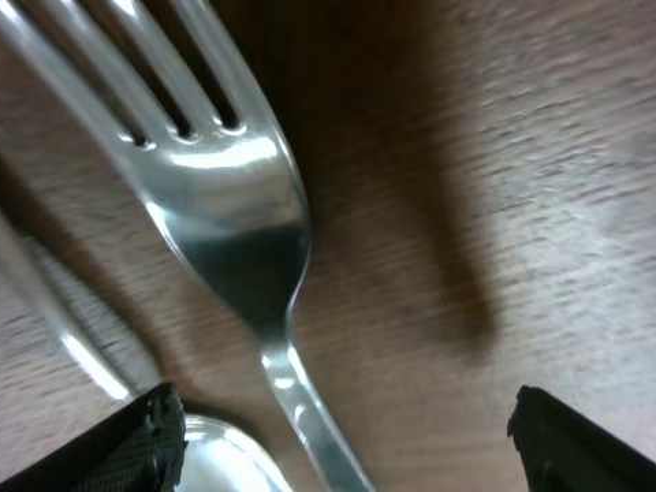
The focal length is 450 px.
Tell me whether the fork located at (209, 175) is left or right of the end effector.
Left.

What planar move lines the claw up with the long metal handle located at (338, 466), no forward motion?
Left: 0.2 centimeters; down: 3.8 centimeters.

